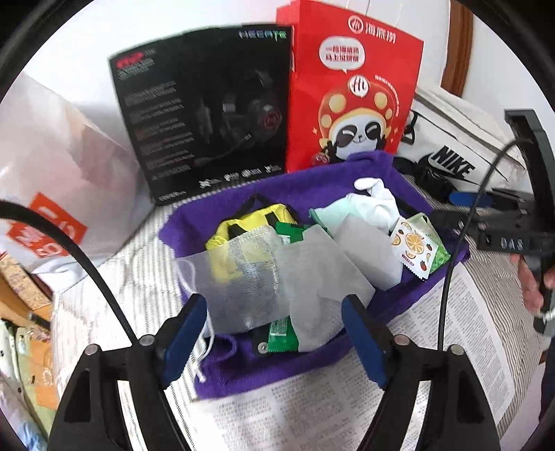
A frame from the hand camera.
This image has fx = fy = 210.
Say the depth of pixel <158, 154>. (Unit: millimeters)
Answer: about 224 mm
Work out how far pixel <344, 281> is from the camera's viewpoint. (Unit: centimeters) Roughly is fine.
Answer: about 19 cm
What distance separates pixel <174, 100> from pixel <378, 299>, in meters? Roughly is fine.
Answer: about 0.31 m
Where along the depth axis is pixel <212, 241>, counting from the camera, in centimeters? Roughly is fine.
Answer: about 22 cm
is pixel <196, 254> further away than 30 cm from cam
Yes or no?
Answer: no
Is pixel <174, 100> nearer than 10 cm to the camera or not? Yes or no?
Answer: no
